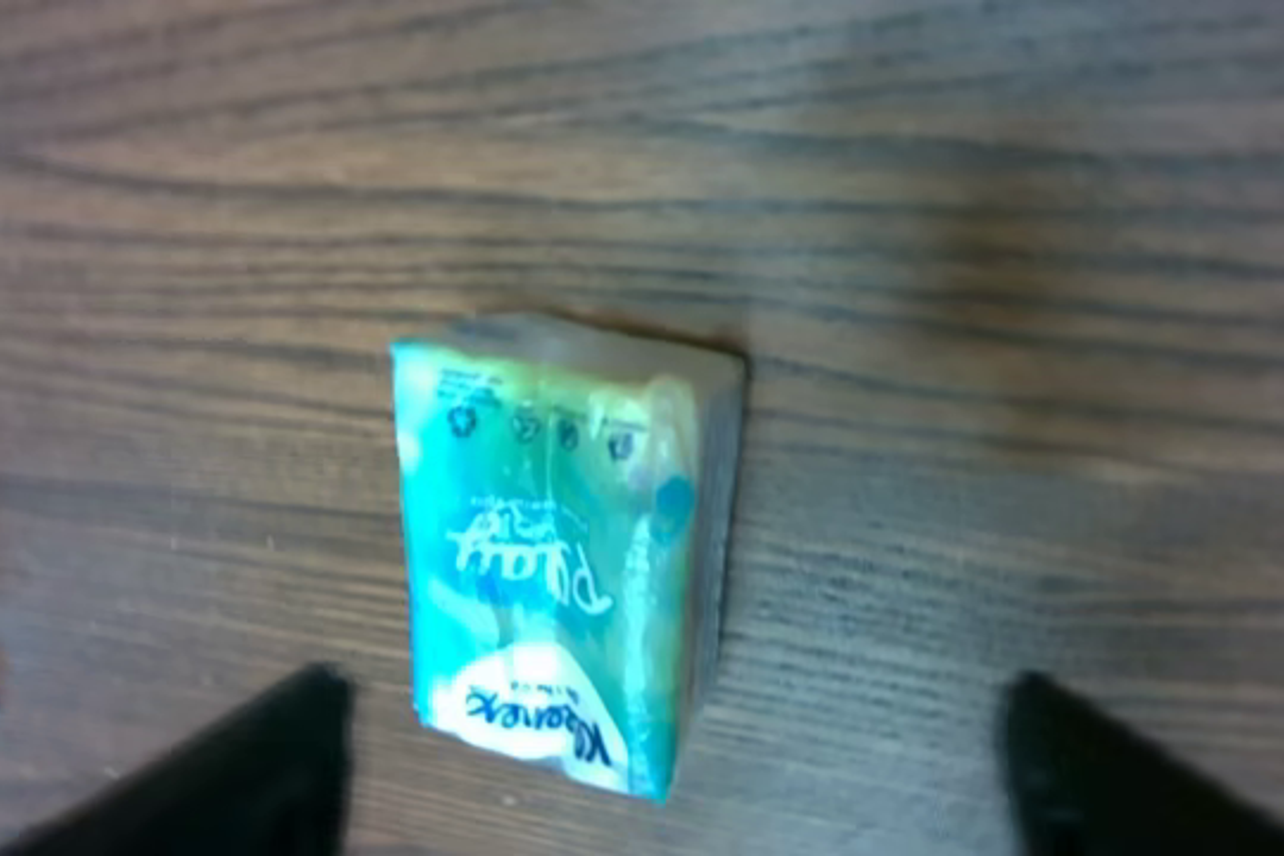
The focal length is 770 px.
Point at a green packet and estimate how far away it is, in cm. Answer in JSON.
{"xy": [569, 419], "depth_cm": 10.2}
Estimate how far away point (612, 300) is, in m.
0.130
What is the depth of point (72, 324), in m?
0.162
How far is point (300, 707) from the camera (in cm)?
8.3
